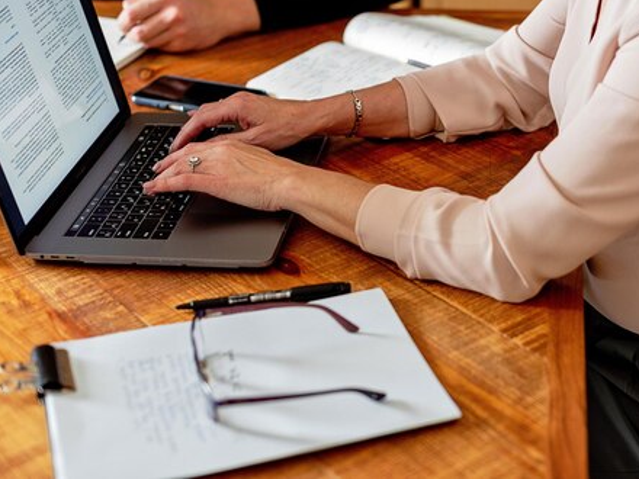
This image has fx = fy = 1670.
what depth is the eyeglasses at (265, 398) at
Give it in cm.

125

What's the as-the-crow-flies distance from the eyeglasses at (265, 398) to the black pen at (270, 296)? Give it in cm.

13

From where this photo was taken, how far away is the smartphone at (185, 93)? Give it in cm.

174

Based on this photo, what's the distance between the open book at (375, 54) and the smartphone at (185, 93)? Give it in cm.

23

